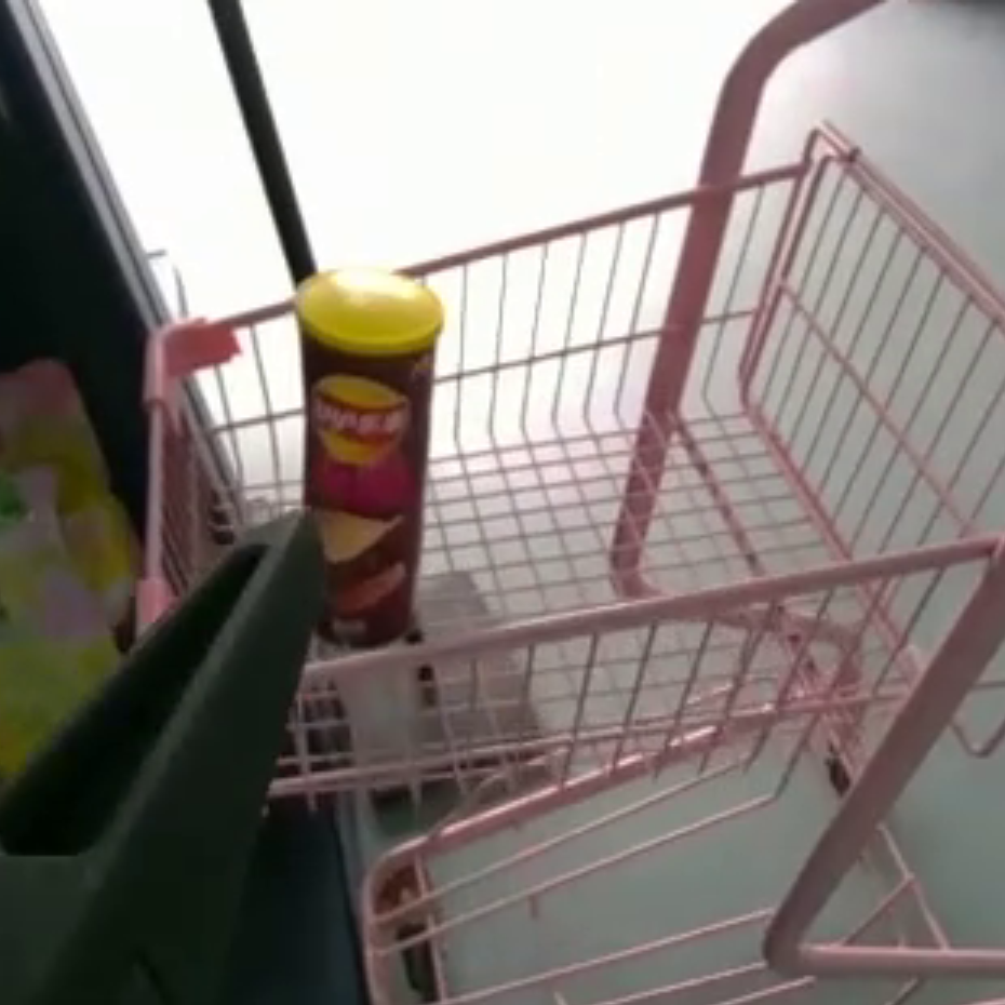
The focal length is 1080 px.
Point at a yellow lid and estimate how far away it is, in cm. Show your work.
Position in the image: (371, 312)
Opposite edges: (299, 312), (442, 312)
Size in pixels = 442 - 299 = 143 px
Physical size ≈ 6.3 cm
Depth = focal length · physical size / size in pixels = 1080 · 6.3 / 143 = 47.6 cm
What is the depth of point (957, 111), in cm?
252.9
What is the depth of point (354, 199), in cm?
223.8
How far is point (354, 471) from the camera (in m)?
0.527
